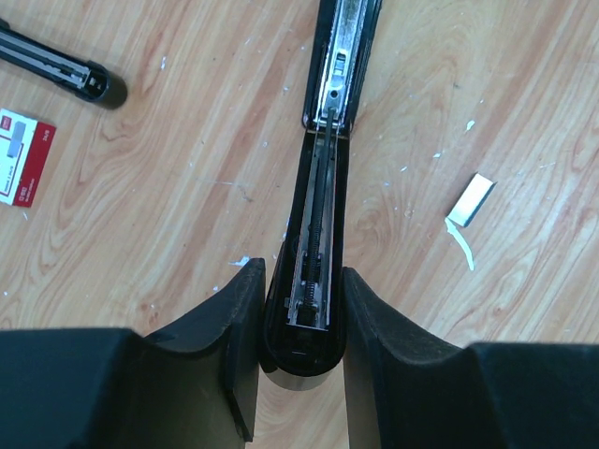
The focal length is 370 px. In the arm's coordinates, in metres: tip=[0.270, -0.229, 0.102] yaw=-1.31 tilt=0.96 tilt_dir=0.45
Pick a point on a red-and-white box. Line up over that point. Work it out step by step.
Red-and-white box: pixel (25, 137)
Spot straight below the gripper: (340, 266)
Error right in the image ≈ -0.238 m
Error up in the image ≈ 0.089 m
Image right, in the arm's axes = (cos(yaw), sin(yaw)) = (cos(-1.31), sin(-1.31)) = (0.258, -0.966)
Image up, in the arm's axes = (-sin(yaw), cos(yaw)) = (0.966, 0.258)
Move = error right · image right + error up · image up = -0.238 · (0.258, -0.966) + 0.089 · (0.966, 0.258) = (0.025, 0.253) m
Target = tip + move = (0.270, -0.229) + (0.025, 0.253) = (0.295, 0.024) m
Distance to move = √(0.025² + 0.253²) = 0.254 m
Lined up already (within 0.02 m)? 0.254 ≥ 0.02, so no
